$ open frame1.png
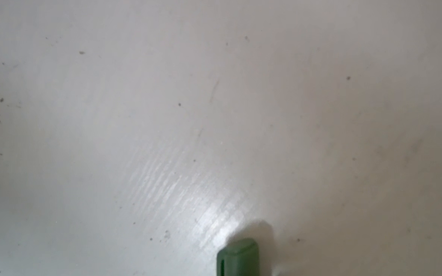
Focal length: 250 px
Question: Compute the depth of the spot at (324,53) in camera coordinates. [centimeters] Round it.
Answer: Seen from the camera, the spot at (324,53) lies at a depth of 8 cm.

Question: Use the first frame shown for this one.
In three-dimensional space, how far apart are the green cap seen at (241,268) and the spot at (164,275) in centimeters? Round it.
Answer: The Euclidean distance from the green cap seen at (241,268) to the spot at (164,275) measures 4 cm.

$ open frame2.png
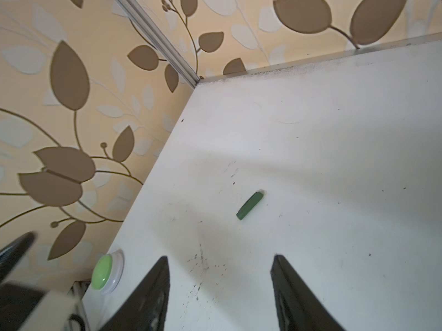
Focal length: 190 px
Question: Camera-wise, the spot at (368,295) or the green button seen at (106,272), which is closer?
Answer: Comparing how far the spot at (368,295) and the green button seen at (106,272) are from the camera, the nearer is the spot at (368,295).

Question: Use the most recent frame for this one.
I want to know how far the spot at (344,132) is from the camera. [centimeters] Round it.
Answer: The camera sees the spot at (344,132) at a depth of 30 cm.

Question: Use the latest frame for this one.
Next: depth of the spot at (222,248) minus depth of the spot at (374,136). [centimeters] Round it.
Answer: Relative to the camera, the spot at (222,248) is deeper than the spot at (374,136) by 6 cm.

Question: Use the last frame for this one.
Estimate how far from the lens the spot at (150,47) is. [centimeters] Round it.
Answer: As far as I can tell, the spot at (150,47) is 60 cm from the camera.

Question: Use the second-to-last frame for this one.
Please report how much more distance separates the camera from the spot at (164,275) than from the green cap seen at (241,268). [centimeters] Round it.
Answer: The camera's distance to the spot at (164,275) is greater than its distance to the green cap seen at (241,268) by 2 cm.

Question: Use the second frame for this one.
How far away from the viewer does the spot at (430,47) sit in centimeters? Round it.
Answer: The range from the camera to the spot at (430,47) is 27 cm.

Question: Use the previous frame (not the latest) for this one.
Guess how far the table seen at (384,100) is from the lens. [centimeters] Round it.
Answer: The table seen at (384,100) sits 7 cm from the camera.

